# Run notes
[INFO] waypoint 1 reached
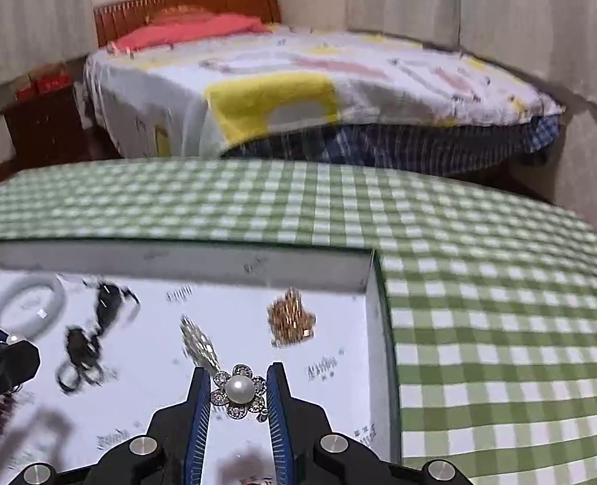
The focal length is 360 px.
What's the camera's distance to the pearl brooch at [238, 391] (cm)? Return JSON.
{"answer_cm": 11.9}
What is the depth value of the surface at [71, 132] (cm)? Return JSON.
{"answer_cm": 174.8}
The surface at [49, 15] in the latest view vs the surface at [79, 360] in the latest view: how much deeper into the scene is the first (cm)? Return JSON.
{"answer_cm": 128.6}
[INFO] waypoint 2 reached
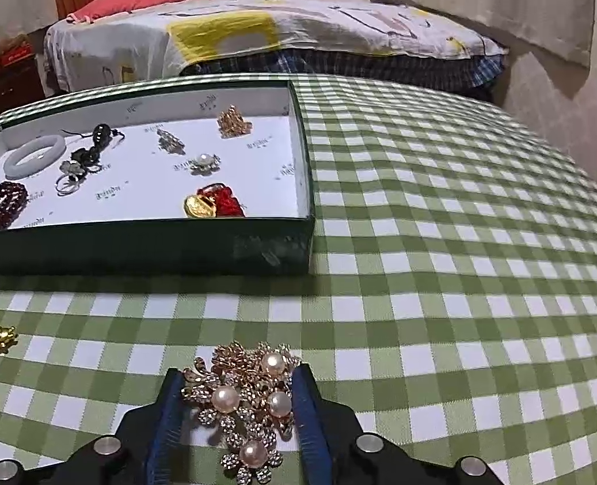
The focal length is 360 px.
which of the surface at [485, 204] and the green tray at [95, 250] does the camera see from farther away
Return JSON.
{"answer": "surface at [485, 204]"}
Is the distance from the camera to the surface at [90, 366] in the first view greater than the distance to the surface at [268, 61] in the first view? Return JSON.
{"answer": false}
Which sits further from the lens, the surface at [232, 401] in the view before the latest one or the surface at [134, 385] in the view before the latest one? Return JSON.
{"answer": "surface at [134, 385] in the view before the latest one"}
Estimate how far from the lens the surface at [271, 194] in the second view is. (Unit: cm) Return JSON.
{"answer_cm": 22.2}
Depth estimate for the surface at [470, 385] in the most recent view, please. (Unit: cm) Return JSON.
{"answer_cm": 13.2}
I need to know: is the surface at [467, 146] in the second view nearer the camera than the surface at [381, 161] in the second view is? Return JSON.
{"answer": false}
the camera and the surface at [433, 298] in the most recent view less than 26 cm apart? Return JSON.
{"answer": true}
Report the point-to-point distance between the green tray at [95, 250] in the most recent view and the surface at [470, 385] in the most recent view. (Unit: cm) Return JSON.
{"answer_cm": 18.5}
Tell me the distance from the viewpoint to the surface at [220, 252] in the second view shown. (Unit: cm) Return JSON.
{"answer_cm": 15.9}
